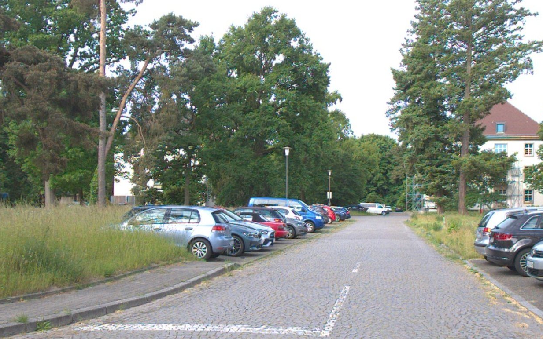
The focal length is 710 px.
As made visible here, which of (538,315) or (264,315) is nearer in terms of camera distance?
(264,315)

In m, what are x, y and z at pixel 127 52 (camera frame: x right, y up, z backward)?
(-13.82, 10.63, -67.84)

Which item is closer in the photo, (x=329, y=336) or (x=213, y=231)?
(x=329, y=336)

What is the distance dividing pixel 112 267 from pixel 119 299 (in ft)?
8.11

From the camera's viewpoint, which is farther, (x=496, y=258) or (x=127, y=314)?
(x=496, y=258)

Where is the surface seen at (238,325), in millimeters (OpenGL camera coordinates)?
(-442, -1977, -9393)

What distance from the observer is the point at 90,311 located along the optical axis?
33.3ft

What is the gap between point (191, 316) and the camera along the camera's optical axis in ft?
33.3

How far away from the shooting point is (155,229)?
58.8 ft

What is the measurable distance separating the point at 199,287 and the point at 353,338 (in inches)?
232

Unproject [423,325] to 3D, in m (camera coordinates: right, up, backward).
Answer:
(2.03, -1.99, -9.52)

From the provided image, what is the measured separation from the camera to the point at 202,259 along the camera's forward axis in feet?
63.0

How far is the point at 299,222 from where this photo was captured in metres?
35.0

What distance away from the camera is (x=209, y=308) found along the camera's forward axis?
430 inches

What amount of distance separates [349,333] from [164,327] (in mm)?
2430

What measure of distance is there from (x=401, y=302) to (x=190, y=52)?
199ft

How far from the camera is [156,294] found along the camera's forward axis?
39.9 ft

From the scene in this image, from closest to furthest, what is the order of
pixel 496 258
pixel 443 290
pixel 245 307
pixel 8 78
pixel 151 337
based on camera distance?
pixel 151 337 → pixel 245 307 → pixel 443 290 → pixel 496 258 → pixel 8 78

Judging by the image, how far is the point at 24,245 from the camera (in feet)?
39.3

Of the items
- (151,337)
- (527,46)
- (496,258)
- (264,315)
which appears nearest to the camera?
(151,337)

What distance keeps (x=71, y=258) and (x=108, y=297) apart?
1.51m

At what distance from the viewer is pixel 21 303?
10.6 metres

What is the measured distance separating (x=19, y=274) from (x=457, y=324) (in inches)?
269
